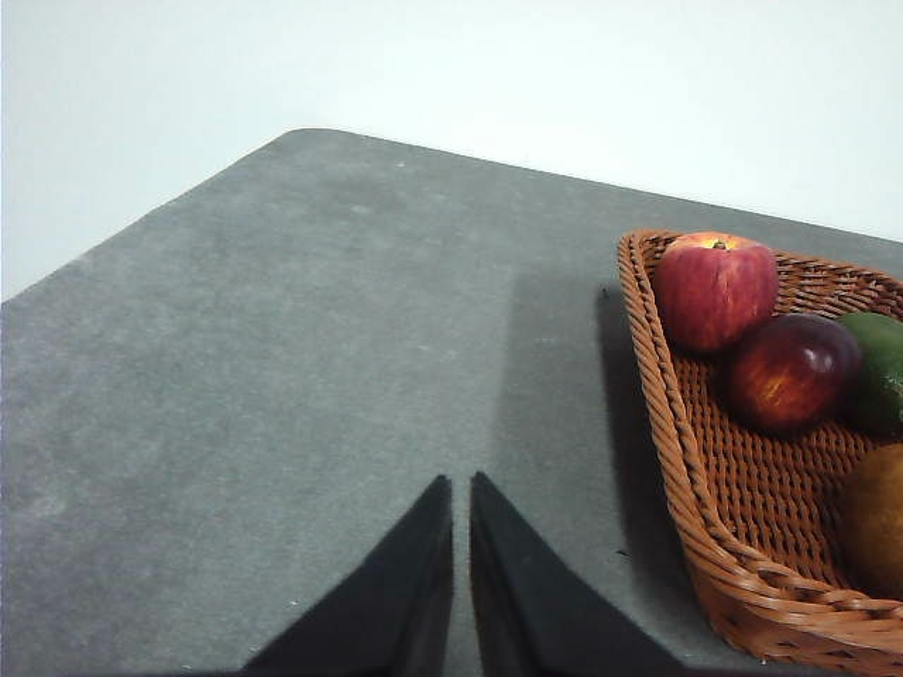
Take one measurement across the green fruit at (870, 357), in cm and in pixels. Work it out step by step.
Actual size ≈ 6.8 cm
Opposite edges: (870, 313), (870, 433)
Apparent size = 433 − 313 = 120 px
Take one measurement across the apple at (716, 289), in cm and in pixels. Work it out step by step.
Actual size ≈ 7.0 cm
Opposite edges: (716, 233), (716, 350)
Apparent size = 350 − 233 = 117 px
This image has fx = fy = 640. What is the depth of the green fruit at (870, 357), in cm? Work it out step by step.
Depth = focal length × actual size ÷ apparent size = 640 × 6.8 ÷ 120 = 36.3 cm
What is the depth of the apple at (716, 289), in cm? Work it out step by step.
Depth = focal length × actual size ÷ apparent size = 640 × 7.0 ÷ 117 = 38.3 cm
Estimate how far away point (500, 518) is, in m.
0.10
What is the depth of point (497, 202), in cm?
61.2
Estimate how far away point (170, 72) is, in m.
0.70
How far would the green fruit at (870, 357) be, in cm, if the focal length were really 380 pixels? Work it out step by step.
Depth = focal length × actual size ÷ apparent size = 380 × 6.8 ÷ 120 = 21.5 cm
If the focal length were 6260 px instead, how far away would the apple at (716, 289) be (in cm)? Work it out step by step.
Depth = focal length × actual size ÷ apparent size = 6260 × 7.0 ÷ 117 = 374.5 cm
